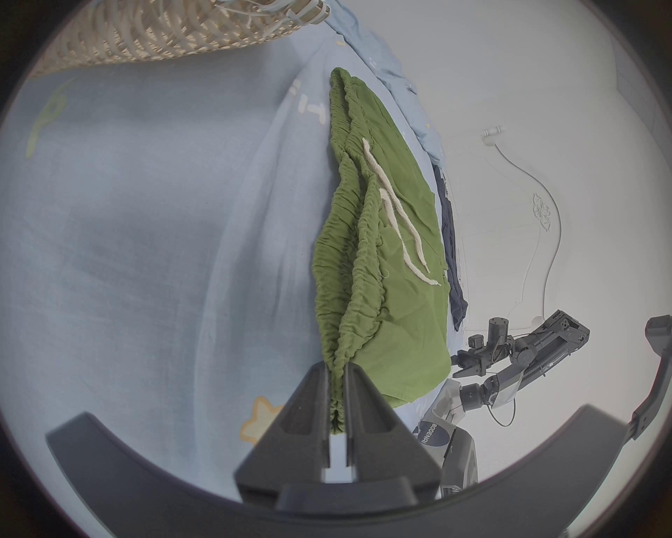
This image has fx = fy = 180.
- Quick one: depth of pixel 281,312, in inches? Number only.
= 3.8
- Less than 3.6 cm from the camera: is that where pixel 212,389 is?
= No
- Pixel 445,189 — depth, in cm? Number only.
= 78.4
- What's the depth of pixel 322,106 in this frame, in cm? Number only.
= 14.6
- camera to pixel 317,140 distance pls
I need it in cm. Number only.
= 13.5
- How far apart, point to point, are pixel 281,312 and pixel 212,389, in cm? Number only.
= 5.3
